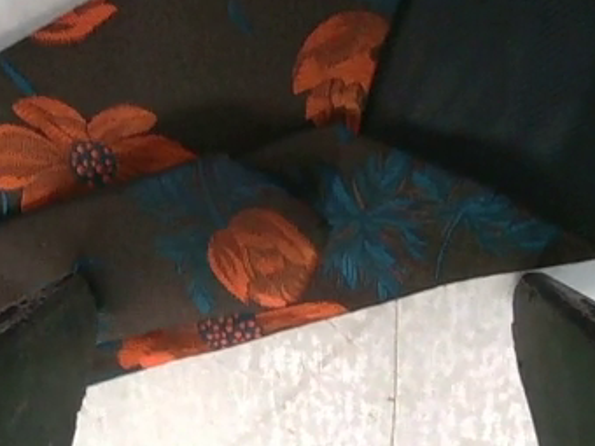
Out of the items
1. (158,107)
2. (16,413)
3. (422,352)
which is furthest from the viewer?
(422,352)

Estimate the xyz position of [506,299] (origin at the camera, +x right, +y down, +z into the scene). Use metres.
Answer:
(0.042, 0.016, 0.152)

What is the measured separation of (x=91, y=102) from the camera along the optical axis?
13.4 cm

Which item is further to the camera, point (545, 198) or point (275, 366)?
point (275, 366)

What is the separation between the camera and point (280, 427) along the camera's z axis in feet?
0.58

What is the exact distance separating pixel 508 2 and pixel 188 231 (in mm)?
68

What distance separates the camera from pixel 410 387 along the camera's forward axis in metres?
0.17

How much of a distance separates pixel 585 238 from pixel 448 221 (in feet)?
0.09

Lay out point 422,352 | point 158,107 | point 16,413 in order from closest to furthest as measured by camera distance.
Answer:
point 16,413, point 158,107, point 422,352

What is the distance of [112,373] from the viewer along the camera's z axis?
16.5 cm

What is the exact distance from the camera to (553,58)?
12.1 centimetres

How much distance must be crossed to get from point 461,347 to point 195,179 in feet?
0.22

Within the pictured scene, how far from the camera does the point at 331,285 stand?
0.14 metres

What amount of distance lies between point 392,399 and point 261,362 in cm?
3.1

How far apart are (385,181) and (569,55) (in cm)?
3.7

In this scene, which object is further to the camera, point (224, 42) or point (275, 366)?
point (275, 366)

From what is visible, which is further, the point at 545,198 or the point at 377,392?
the point at 377,392

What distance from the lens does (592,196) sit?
13.3 centimetres

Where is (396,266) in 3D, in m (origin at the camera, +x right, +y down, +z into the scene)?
(0.018, 0.008, 0.140)

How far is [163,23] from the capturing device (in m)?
0.13

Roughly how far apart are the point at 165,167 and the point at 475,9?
0.200 ft

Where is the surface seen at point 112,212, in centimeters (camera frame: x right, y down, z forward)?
(-3.4, -0.2, 14.1)

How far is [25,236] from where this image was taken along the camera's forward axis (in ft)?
0.48
